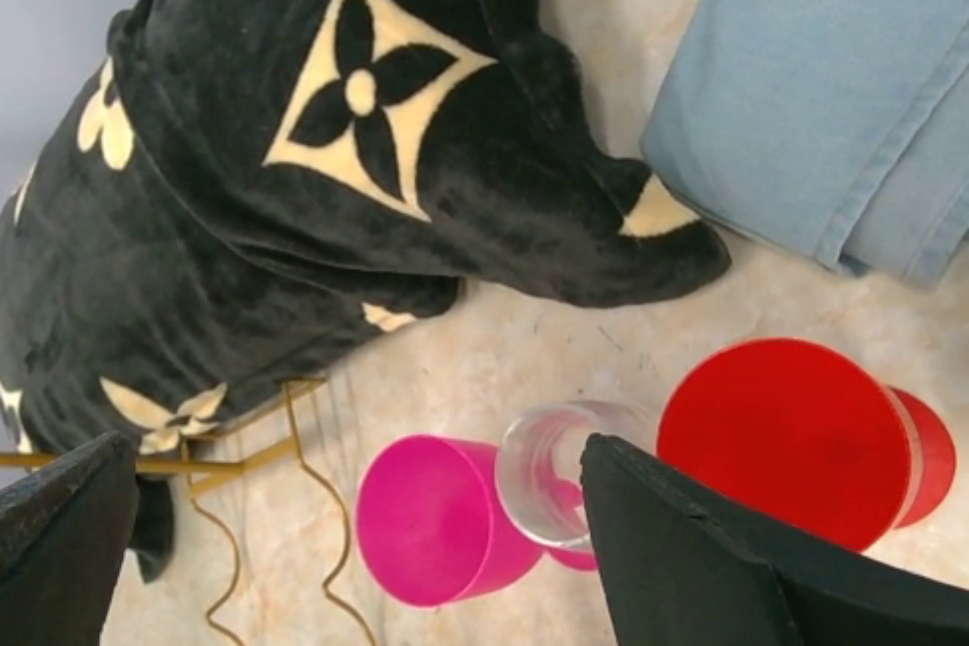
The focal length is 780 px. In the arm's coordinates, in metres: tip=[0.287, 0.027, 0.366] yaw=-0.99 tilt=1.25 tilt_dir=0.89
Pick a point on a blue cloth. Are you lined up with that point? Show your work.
Blue cloth: at (836, 116)
Where the gripper would land if lowered straight down: (827, 512)
Error right in the picture ≈ 0.041 m
Error up in the picture ≈ 0.193 m
Picture right, in the arm's axes = (cos(yaw), sin(yaw)) = (cos(-0.99), sin(-0.99)) = (0.549, -0.836)
Picture up, in the arm's axes = (-sin(yaw), cos(yaw)) = (0.836, 0.549)
Move = error right × picture right + error up × picture up = 0.041 × (0.549, -0.836) + 0.193 × (0.836, 0.549) = (0.184, 0.072) m
New position = tip + move = (0.287, 0.027) + (0.184, 0.072) = (0.471, 0.099) m
Distance to move = √(0.184² + 0.072²) = 0.198 m
Lined up (within 0.02 m)? 0.198 ≥ 0.02, so no
